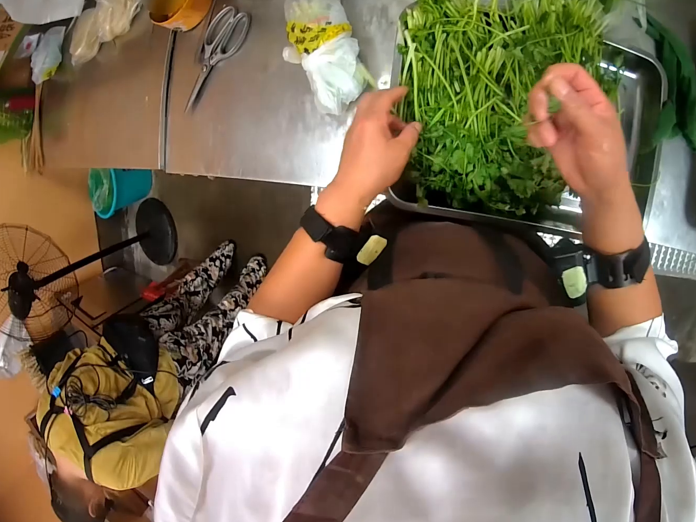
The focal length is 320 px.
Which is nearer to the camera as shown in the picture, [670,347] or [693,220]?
[670,347]

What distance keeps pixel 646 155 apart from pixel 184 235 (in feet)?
6.34

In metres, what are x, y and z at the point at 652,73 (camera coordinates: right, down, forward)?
(0.420, -0.265, 0.236)

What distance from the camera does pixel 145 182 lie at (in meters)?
1.66

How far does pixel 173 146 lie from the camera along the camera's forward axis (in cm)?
59.0

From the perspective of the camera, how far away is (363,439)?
14.2cm

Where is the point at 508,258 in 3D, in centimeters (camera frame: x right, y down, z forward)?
(17.4, -0.1, 32.0)

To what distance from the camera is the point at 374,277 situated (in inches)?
13.49

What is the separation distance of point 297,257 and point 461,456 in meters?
0.24

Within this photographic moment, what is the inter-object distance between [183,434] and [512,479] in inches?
6.76

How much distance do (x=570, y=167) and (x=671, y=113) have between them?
0.27m

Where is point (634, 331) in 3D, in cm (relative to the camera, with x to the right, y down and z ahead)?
(27.7, 7.8, 21.9)

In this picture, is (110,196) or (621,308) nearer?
(621,308)

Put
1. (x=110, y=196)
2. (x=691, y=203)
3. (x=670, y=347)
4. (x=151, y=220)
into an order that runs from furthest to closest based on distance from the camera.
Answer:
(x=151, y=220), (x=110, y=196), (x=691, y=203), (x=670, y=347)

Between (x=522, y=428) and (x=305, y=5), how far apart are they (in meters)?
0.51

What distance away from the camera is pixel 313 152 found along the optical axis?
479 mm

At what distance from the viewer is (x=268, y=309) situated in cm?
32.2

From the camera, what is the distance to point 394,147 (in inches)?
12.18

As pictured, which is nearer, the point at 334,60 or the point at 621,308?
the point at 621,308

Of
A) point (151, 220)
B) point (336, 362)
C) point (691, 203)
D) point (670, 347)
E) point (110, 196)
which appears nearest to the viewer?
point (336, 362)

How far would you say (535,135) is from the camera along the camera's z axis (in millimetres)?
210

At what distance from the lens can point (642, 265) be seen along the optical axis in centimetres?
20.2

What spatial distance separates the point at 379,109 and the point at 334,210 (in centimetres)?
11.7
